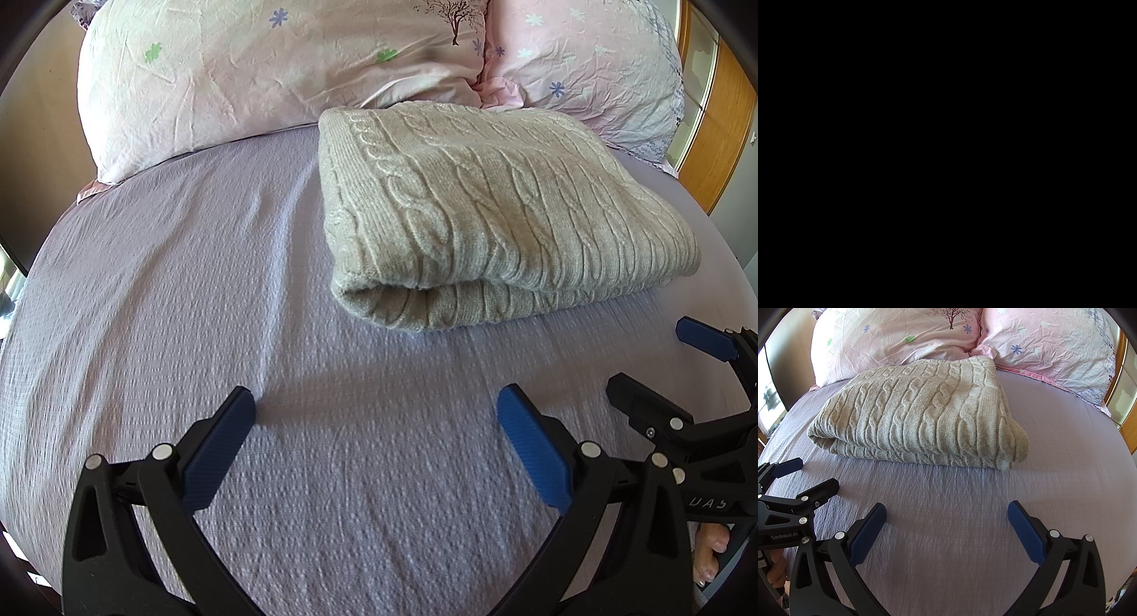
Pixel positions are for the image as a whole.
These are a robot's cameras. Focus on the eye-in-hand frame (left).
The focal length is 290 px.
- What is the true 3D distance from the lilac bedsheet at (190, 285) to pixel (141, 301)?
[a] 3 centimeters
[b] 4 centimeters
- [b] 4 centimeters
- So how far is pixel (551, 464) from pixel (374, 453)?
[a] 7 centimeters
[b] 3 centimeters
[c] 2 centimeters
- [a] 7 centimeters
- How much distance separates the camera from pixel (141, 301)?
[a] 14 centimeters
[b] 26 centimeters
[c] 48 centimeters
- [a] 14 centimeters
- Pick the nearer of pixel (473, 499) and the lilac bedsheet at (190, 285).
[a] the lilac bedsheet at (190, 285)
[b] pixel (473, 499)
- [b] pixel (473, 499)
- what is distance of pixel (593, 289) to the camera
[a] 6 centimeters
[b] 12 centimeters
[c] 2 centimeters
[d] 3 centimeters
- [b] 12 centimeters
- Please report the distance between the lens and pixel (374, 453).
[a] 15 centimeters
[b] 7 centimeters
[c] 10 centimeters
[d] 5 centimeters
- [c] 10 centimeters
